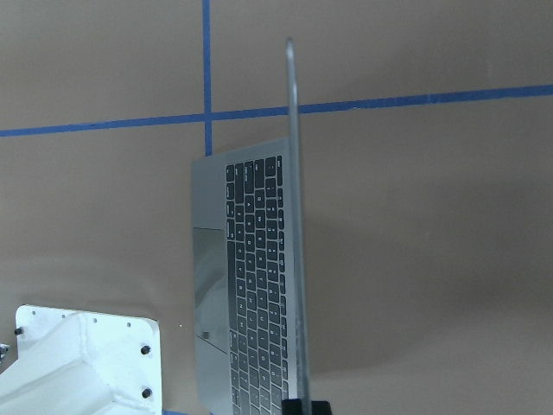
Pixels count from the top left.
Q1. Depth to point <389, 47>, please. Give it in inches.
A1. 16.5 inches

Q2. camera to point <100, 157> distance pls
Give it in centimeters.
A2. 55.9 centimeters

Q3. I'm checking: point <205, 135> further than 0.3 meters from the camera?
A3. Yep

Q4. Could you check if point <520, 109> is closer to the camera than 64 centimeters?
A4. Yep

